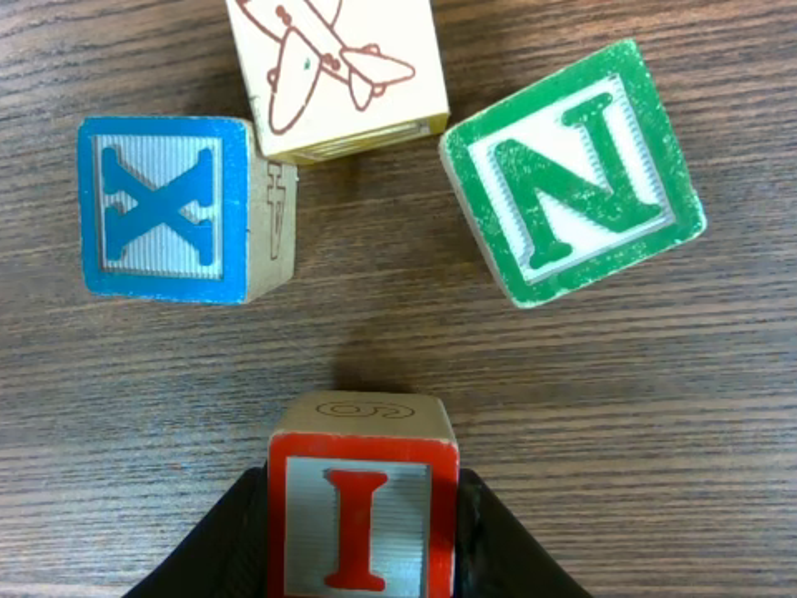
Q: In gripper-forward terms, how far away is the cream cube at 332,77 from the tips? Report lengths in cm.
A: 1.4cm
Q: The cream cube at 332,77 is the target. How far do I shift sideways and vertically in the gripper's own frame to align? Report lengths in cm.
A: left: 0.4cm; up: 6.8cm
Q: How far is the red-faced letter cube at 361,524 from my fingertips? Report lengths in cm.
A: 1.1cm
